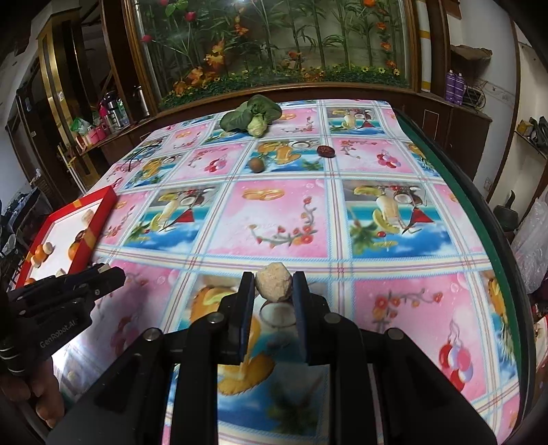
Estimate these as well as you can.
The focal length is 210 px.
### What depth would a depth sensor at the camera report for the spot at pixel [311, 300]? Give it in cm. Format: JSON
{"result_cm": 8.5}

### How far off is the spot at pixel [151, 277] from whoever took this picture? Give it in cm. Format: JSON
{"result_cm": 19.5}

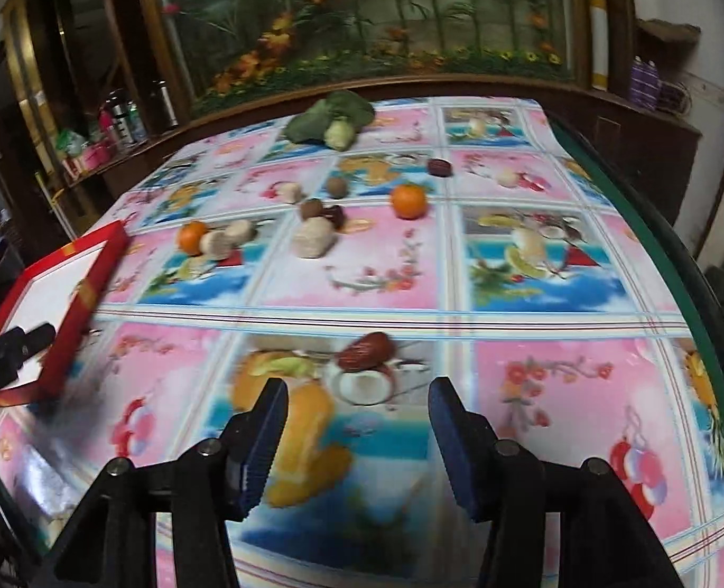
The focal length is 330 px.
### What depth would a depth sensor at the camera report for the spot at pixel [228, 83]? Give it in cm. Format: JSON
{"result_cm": 114.2}

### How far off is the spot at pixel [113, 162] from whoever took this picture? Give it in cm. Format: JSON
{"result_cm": 121.3}

